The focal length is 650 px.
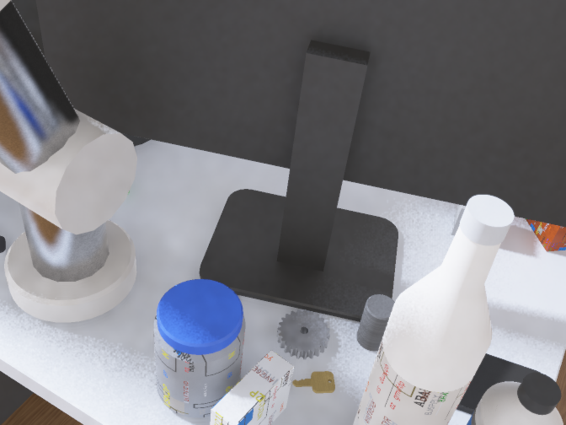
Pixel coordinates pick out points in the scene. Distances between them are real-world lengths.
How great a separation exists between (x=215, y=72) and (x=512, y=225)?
45.9 centimetres

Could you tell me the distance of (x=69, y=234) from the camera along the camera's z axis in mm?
630

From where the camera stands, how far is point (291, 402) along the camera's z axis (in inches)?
25.07

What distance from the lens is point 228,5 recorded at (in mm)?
588

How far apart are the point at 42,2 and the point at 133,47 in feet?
0.30

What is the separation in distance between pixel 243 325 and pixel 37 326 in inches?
9.23

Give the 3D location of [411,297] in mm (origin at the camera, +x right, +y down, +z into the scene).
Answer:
(94, 62, 476)

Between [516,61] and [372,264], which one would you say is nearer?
[516,61]

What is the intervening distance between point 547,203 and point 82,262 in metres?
0.47

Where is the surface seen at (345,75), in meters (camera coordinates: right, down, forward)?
(0.056, -0.122, 0.581)

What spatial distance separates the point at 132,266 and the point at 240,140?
0.581 ft

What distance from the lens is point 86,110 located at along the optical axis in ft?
2.30

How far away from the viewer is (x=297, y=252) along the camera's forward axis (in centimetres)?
74.1

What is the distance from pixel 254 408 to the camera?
0.55 m

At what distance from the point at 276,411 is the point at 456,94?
1.112 feet

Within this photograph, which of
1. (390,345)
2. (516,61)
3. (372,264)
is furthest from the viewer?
(372,264)

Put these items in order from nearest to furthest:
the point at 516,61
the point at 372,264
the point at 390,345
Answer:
the point at 390,345 → the point at 516,61 → the point at 372,264

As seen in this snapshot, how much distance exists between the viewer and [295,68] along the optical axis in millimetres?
617

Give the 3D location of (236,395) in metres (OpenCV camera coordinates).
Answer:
(-0.040, 0.155, 0.556)

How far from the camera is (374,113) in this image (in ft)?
2.07

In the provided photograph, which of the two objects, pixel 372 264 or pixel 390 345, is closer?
pixel 390 345

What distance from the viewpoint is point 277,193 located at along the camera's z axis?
859 mm
